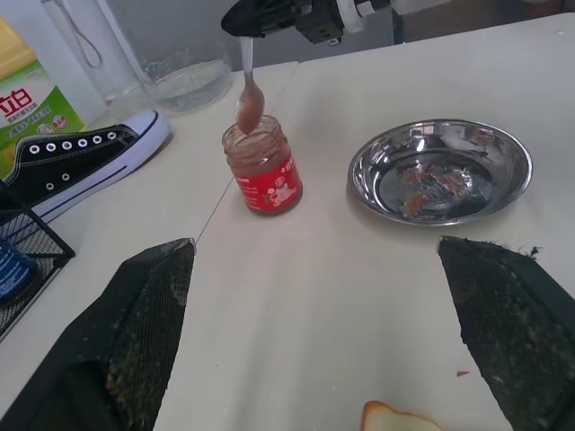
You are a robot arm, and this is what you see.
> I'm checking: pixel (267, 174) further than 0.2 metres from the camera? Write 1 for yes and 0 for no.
1
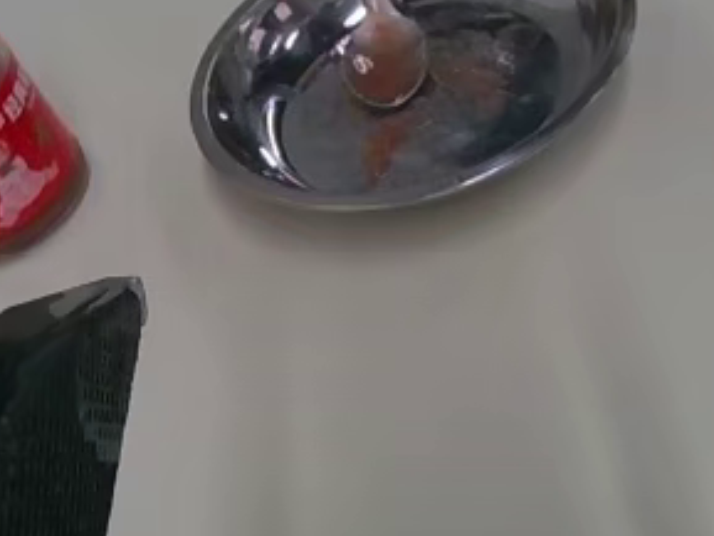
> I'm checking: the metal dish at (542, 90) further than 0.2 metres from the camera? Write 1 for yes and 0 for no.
1
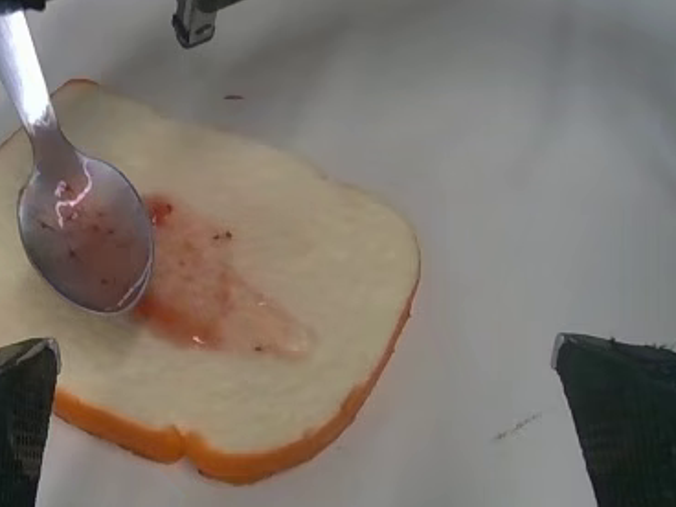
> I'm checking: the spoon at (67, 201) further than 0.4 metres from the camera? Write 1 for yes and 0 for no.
0
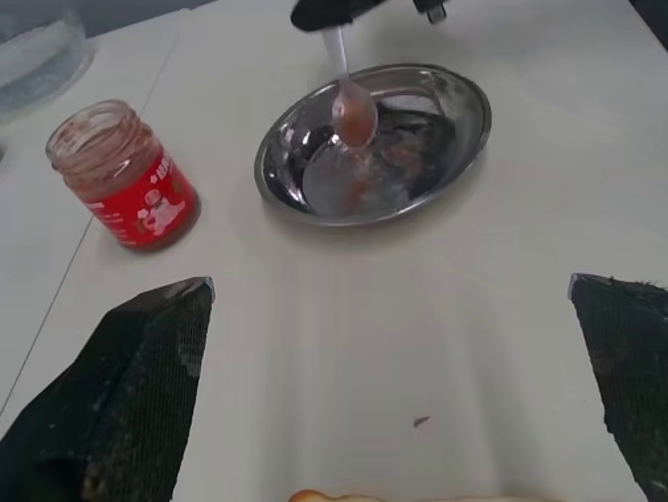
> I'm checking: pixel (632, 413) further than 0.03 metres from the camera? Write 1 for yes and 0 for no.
1
